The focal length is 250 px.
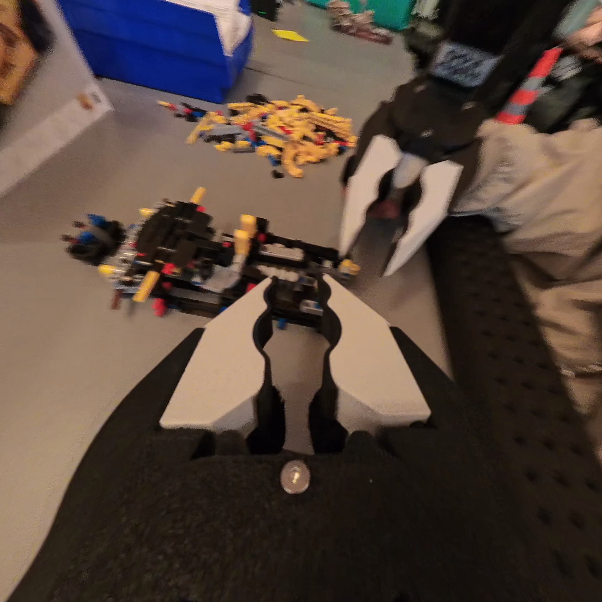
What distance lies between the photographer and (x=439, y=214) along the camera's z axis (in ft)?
0.617

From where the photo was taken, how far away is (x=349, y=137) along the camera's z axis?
40.7cm

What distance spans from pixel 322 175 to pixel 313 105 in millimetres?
174

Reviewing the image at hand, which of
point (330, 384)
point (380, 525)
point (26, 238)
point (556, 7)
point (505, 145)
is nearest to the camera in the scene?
point (380, 525)

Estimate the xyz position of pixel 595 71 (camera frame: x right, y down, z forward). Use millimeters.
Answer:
(2474, -1932, 2121)

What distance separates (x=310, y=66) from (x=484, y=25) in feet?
1.903

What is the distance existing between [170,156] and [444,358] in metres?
0.381

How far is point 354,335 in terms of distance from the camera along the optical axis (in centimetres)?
9.1

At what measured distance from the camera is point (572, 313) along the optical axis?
11.20 inches

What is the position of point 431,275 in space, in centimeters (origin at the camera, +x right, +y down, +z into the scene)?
(14.6, -2.9, 28.2)

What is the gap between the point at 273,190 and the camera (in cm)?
31.2

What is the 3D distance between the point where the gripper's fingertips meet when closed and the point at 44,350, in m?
0.183

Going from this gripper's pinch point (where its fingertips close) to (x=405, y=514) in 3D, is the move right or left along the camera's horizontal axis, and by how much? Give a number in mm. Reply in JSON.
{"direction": "right", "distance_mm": 19}

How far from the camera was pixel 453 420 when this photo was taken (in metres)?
0.064

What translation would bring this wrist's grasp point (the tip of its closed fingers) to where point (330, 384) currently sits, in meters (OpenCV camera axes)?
(0.008, 0.039, -0.079)

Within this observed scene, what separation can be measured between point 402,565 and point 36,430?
0.680ft

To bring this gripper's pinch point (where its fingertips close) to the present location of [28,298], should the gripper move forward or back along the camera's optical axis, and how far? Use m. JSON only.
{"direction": "forward", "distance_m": 0.037}

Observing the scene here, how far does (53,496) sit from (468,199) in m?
0.428

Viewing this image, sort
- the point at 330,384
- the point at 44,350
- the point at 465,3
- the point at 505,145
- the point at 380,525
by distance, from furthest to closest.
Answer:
the point at 505,145 > the point at 44,350 > the point at 465,3 > the point at 330,384 > the point at 380,525

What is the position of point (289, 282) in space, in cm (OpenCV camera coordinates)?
(-0.9, -1.5, 20.0)

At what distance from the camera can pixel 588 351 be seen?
0.271m

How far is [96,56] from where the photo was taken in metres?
0.367

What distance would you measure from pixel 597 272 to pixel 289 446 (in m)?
0.392

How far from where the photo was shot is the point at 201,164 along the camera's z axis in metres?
0.316

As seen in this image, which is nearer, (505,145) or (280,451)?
(280,451)

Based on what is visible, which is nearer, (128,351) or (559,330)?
(128,351)

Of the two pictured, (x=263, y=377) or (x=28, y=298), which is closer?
(x=263, y=377)
